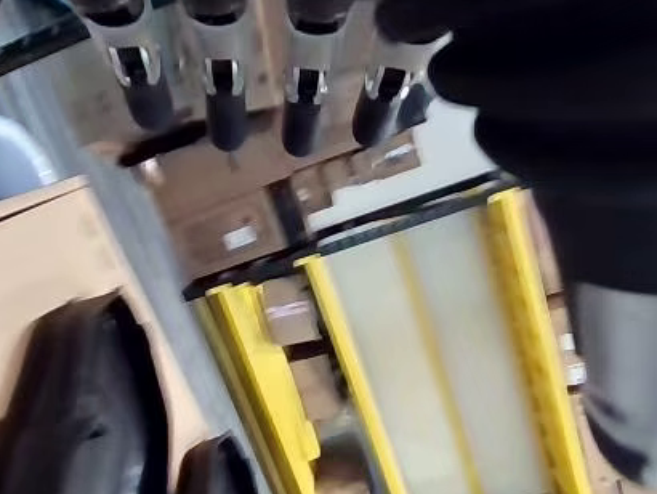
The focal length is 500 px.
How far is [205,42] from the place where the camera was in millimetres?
144

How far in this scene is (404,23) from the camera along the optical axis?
0.319 feet

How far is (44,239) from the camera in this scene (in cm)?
31.6

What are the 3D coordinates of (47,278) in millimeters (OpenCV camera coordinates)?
(-180, 19, 301)

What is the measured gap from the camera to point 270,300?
1772mm

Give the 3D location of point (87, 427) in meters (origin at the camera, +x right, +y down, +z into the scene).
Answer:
(-0.119, 0.089, 0.228)

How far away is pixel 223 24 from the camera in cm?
13.1

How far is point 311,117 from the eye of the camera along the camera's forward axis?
21.8 centimetres

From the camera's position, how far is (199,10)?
0.12 meters

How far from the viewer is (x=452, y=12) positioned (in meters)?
0.10

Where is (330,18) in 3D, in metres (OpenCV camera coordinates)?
(0.000, -0.057, 0.135)

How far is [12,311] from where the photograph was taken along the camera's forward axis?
257mm
